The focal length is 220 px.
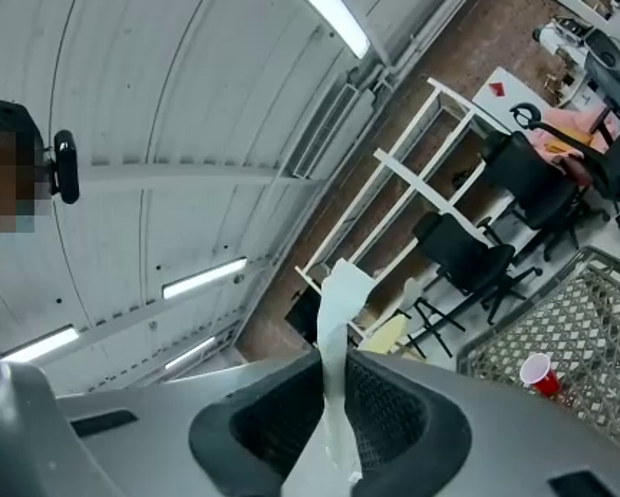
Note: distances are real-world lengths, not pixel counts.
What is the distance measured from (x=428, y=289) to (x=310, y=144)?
2610mm

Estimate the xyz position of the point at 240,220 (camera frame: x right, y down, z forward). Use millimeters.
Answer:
(-965, -384, 2966)

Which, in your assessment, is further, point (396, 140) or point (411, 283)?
point (396, 140)

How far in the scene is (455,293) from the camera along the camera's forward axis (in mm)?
2268

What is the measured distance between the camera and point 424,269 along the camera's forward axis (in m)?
2.757

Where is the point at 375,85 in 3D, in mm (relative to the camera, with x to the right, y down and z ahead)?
(758, -2022, 2229)

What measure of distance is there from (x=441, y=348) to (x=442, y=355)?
0.137m

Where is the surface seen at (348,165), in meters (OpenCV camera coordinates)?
(0.555, -1.246, 3.110)

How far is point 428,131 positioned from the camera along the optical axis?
235.5 centimetres

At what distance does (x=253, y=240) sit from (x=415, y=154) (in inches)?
110.10

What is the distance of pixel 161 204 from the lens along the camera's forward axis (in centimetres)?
187.6

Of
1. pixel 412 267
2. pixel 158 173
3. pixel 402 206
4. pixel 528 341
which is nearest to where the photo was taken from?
pixel 528 341

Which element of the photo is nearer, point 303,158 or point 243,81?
point 243,81

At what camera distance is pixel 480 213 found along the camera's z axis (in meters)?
2.194

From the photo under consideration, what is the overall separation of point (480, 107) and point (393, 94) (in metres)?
1.297

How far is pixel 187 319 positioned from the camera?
12.451 ft

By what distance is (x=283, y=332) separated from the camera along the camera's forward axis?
481.2 centimetres

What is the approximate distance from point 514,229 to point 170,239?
395.3 cm

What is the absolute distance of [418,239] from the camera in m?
2.001

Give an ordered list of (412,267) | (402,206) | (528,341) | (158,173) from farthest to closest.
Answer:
(412,267) → (402,206) → (158,173) → (528,341)

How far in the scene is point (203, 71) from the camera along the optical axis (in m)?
1.266

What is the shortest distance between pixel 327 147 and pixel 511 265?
2.510 metres
